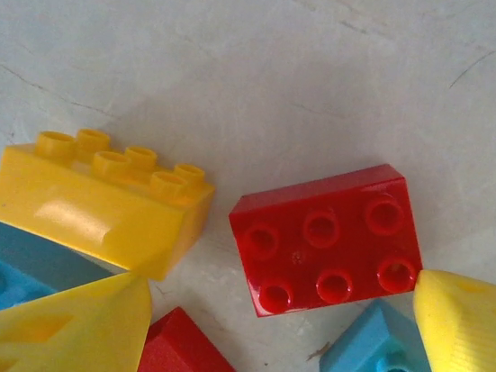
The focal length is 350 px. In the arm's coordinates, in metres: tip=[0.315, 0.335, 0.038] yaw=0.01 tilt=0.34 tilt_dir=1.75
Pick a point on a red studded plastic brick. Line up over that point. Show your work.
Red studded plastic brick: at (332, 240)
Spot straight below the gripper: (282, 283)
Offset right in the picture: about 0.014 m
Offset up in the picture: about 0.013 m
Picture right, in the arm's axes = (cos(yaw), sin(yaw)) = (cos(0.01), sin(0.01)) = (1.000, 0.010)
Picture up, in the arm's axes = (-sin(yaw), cos(yaw)) = (-0.010, 1.000)
Move = offset right * picture right + offset up * picture up = 0.014 * (1.000, 0.010) + 0.013 * (-0.010, 1.000) = (0.014, 0.013) m
New position = tip + move = (0.315, 0.335) + (0.014, 0.013) = (0.329, 0.348) m
Distance to move = sqrt(0.014^2 + 0.013^2) = 0.019 m
Lined up already (within 0.02 m)? 0.019 < 0.02, so yes
